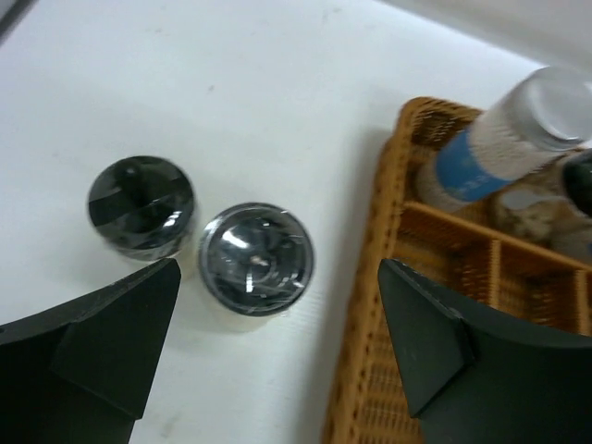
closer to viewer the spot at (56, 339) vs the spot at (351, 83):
spot at (56, 339)
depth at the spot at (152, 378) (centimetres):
12
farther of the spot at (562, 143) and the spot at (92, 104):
spot at (92, 104)
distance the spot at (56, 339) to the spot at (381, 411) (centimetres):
28
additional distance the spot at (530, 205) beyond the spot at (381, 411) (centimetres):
4
